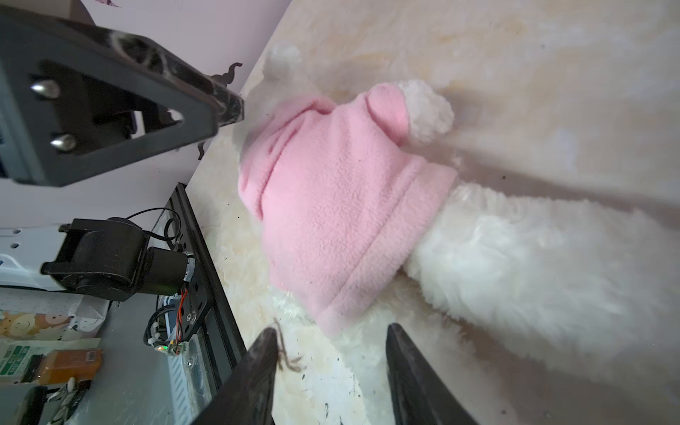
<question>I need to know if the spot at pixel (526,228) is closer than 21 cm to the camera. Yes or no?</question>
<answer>yes</answer>
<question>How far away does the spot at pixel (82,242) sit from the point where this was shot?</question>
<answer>about 29.2 cm</answer>
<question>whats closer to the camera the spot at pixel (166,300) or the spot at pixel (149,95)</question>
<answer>the spot at pixel (149,95)</answer>
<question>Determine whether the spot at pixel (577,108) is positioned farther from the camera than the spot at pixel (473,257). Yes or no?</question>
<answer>yes</answer>
